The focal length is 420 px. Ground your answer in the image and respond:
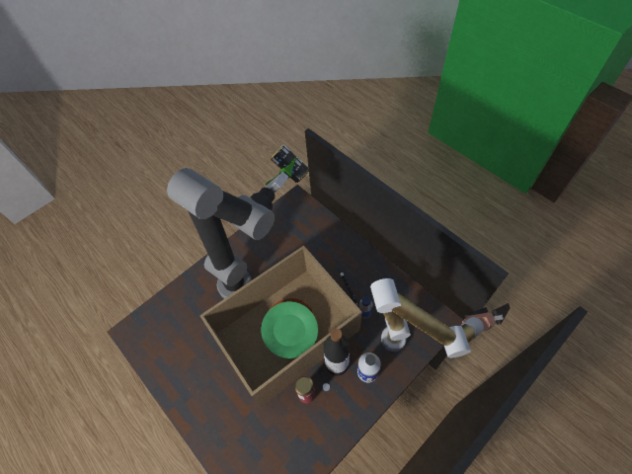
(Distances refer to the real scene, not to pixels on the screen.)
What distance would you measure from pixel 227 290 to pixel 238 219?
0.414m

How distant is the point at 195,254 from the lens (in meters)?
2.603

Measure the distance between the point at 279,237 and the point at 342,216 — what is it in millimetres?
331

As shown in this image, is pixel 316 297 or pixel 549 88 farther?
pixel 549 88

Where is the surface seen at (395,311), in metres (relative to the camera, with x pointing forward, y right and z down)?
(1.068, 0.200, 0.188)

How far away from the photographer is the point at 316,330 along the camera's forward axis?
1388mm

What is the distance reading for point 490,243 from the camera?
99.82 inches

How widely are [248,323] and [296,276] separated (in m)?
0.238

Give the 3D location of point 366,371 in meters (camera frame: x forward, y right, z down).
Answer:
(1.256, 0.150, 0.399)

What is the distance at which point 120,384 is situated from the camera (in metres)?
2.216

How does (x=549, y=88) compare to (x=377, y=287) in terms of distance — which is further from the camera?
(x=549, y=88)

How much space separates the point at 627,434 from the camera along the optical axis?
197.6cm

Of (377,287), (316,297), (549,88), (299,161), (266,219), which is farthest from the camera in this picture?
(549,88)

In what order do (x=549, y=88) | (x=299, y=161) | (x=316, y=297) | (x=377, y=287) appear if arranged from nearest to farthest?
(x=377, y=287) < (x=299, y=161) < (x=316, y=297) < (x=549, y=88)

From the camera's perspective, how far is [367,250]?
1595 millimetres

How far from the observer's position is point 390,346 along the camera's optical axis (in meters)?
1.367

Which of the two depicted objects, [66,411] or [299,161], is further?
[66,411]

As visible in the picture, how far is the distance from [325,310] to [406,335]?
31.3cm

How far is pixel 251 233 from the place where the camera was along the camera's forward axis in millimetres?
1200

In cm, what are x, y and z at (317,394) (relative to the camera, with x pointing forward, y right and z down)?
(133.5, 0.5, 49.6)

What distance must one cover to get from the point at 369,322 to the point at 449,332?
1.265 feet

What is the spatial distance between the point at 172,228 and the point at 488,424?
2.279m

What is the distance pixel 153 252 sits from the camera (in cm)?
262.6
